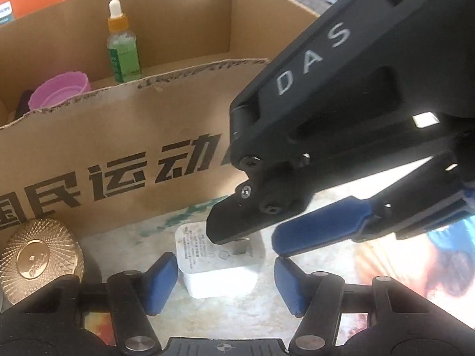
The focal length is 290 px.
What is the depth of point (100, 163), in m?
0.131
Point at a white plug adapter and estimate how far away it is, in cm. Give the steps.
Position in the image: (219, 266)
Endpoints: (177, 261), (264, 257)
Apparent size = √((264 - 177)² + (261 - 257)²) = 87 px
True size ≈ 3.8 cm
Distance from the camera = focal length × true size / apparent size = 290 × 3.8 / 87 = 12.7 cm
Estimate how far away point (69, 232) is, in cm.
13.7
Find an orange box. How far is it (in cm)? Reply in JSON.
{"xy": [40, 1], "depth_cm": 73.8}
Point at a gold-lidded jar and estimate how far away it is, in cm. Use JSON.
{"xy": [42, 260], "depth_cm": 12.5}
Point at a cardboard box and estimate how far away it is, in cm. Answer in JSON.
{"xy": [117, 155], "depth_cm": 13.1}
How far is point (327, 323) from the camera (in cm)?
7.0
